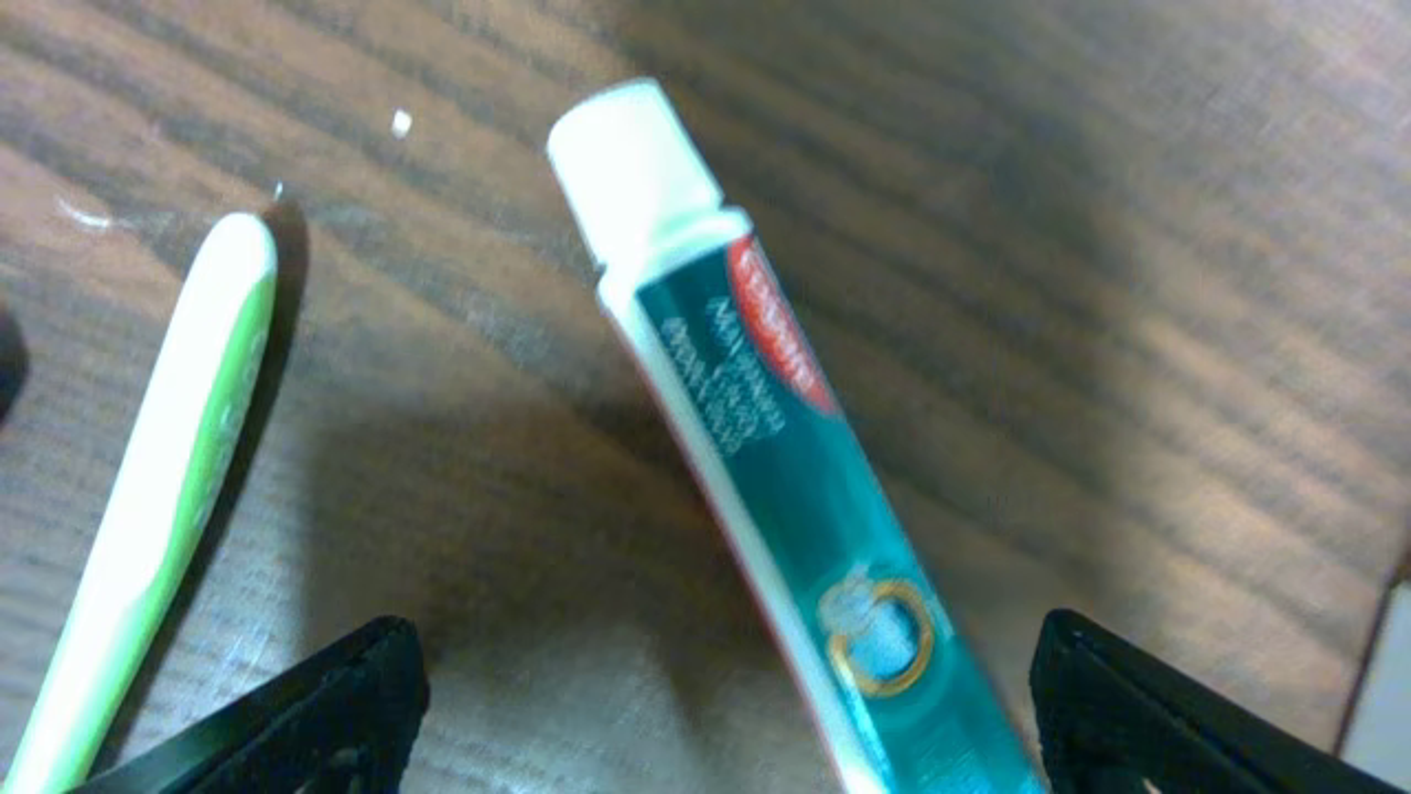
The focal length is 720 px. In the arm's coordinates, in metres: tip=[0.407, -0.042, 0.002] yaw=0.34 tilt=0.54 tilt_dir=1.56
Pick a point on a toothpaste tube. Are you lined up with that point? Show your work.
Toothpaste tube: at (909, 715)
Going straight down, the gripper lands at: (688, 627)
Offset right in the picture ≈ 0.027 m
Offset up in the picture ≈ -0.007 m
Picture right, in the arm's axes = (cos(yaw), sin(yaw)) = (cos(0.34), sin(0.34)) = (0.943, 0.333)
Picture up, in the arm's axes = (-sin(yaw), cos(yaw)) = (-0.333, 0.943)
Move = offset right × picture right + offset up × picture up = 0.027 × (0.943, 0.333) + (-0.007) × (-0.333, 0.943) = (0.028, 0.002) m
Goal = tip + move = (0.407, -0.042) + (0.028, 0.002) = (0.435, -0.040) m
Distance to move = √(0.028² + 0.002²) = 0.028 m
Lined up (within 0.02 m)? 0.028 ≥ 0.02, so no
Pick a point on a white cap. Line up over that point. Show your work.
White cap: at (625, 157)
Going straight down, the gripper lands at: (688, 627)
Offset right in the picture ≈ -0.012 m
Offset up in the picture ≈ 0.064 m
Picture right, in the arm's axes = (cos(yaw), sin(yaw)) = (cos(0.34), sin(0.34)) = (0.943, 0.333)
Picture up, in the arm's axes = (-sin(yaw), cos(yaw)) = (-0.333, 0.943)
Move = offset right × picture right + offset up × picture up = -0.012 × (0.943, 0.333) + 0.064 × (-0.333, 0.943) = (-0.033, 0.056) m
Goal = tip + move = (0.407, -0.042) + (-0.033, 0.056) = (0.374, 0.014) m
Distance to move = √((-0.033)² + 0.056²) = 0.065 m
Already lined up (within 0.02 m)? 0.065 ≥ 0.02, so no
